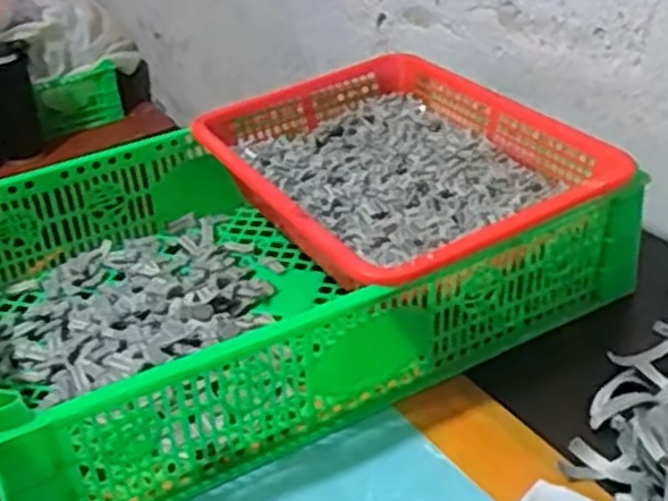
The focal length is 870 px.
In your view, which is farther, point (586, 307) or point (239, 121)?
point (239, 121)

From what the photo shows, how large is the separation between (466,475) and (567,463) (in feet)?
0.204

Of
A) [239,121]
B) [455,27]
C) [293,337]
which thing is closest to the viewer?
[293,337]

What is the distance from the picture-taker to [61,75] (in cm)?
145.4

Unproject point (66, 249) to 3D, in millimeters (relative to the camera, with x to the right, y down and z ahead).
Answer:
(-217, 0, 705)

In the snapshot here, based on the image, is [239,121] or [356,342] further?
[239,121]

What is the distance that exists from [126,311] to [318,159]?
9.00 inches

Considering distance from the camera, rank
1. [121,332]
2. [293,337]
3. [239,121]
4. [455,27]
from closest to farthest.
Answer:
[293,337] < [121,332] < [239,121] < [455,27]

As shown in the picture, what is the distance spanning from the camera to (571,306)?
65.3cm

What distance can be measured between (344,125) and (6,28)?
799 millimetres

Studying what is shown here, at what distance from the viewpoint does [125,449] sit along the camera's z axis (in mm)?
490

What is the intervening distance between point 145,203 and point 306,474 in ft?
0.975

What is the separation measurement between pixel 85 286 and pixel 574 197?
368mm

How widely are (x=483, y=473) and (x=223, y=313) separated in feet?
0.702

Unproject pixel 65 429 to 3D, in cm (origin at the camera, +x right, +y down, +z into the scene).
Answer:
(-13.8, 9.2, 45.0)

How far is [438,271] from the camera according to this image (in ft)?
1.779

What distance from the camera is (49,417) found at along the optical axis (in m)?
0.441

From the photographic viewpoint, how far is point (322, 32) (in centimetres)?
108.9

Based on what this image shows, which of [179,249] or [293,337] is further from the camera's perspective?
[179,249]

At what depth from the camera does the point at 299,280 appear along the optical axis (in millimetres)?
686

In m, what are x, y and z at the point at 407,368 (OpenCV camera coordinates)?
(0.049, 0.079, 0.587)

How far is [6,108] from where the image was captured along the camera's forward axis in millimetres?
1391

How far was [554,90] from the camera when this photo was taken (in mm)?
776
